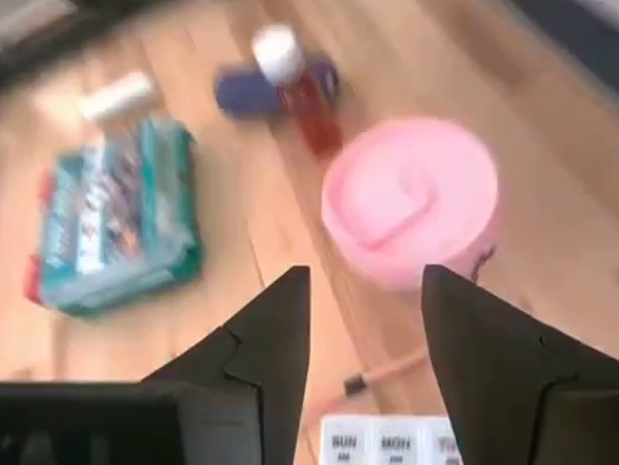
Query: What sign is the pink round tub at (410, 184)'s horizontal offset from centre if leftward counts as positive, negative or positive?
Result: Negative
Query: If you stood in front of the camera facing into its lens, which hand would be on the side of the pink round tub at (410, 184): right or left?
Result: Left
